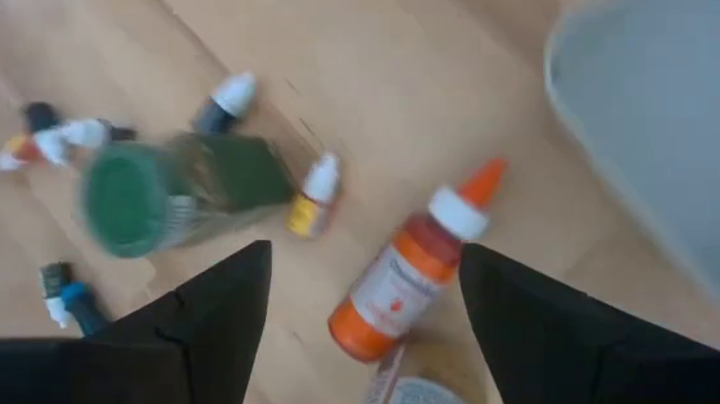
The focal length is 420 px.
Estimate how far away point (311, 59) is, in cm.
23.7
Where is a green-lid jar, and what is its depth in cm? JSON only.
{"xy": [171, 190], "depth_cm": 15.1}
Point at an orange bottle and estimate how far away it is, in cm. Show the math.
Position in the image: (408, 272)
Opposite edges: (348, 353), (499, 159)
Span in the image = √((499 - 348)² + (353 - 159)²) = 246 px
True span ≈ 12.0 cm
Distance from the camera = focal length · true span / span in the image = 420 · 12.0 / 246 = 20.5 cm
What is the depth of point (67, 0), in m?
0.297
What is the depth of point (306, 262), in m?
0.249
